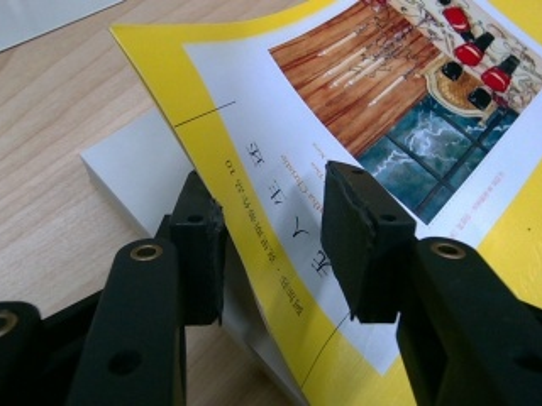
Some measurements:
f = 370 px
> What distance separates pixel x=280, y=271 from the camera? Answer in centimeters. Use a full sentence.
The camera is separated from pixel x=280, y=271 by 10.9 cm.
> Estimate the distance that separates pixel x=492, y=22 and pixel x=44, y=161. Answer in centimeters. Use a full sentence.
In the real scene, pixel x=492, y=22 and pixel x=44, y=161 are separated by 21.8 cm, point to point.
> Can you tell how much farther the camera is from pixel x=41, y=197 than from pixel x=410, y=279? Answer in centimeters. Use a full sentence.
Relative to the camera, pixel x=41, y=197 is deeper than pixel x=410, y=279 by 4.3 cm.
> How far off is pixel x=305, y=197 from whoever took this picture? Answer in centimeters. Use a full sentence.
In this image, the depth of pixel x=305, y=197 is roughly 12.5 cm.
